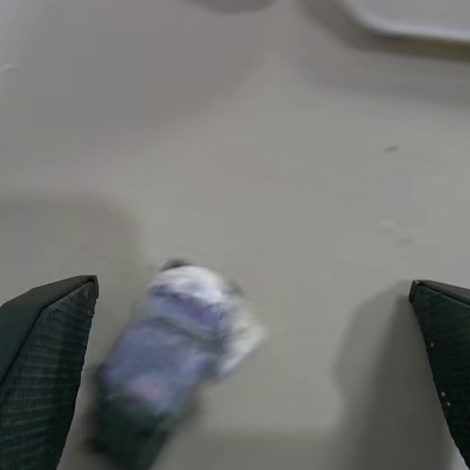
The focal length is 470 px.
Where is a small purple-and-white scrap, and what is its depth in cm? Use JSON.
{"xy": [165, 361], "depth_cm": 8.8}
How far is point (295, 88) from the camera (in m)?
0.120
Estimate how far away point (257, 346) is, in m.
0.101
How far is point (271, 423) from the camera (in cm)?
9.5
